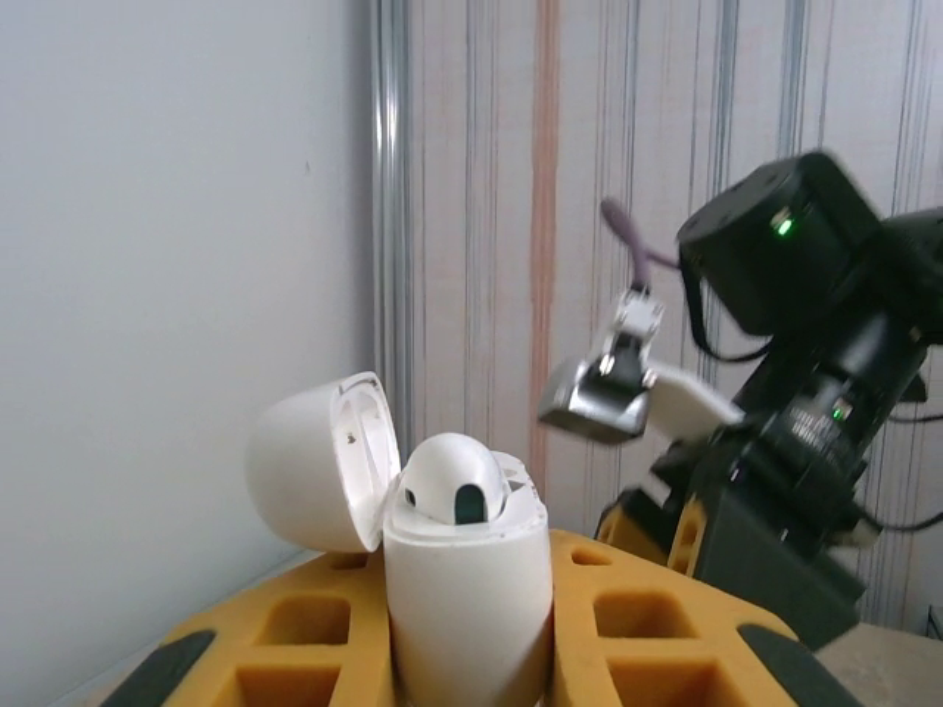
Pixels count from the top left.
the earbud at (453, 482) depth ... 7 centimetres
